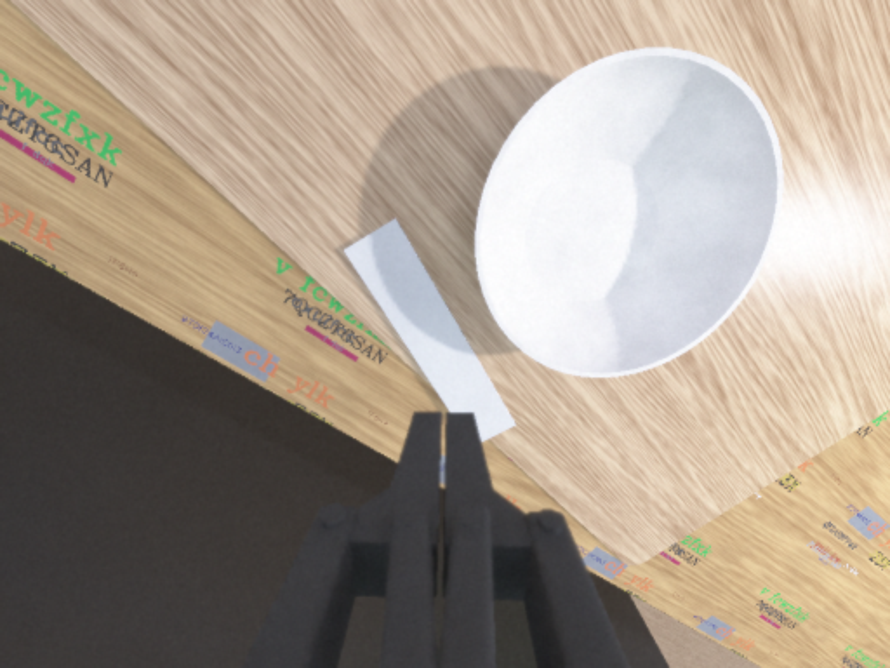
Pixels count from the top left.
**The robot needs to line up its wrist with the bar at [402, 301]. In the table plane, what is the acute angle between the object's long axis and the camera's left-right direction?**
61°

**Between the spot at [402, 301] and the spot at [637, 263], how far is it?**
142 mm

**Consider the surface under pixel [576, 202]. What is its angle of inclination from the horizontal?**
0°

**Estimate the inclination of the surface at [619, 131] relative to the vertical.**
51°

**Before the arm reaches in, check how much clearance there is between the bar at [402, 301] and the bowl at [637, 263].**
34 mm

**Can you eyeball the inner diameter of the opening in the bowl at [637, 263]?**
141 mm

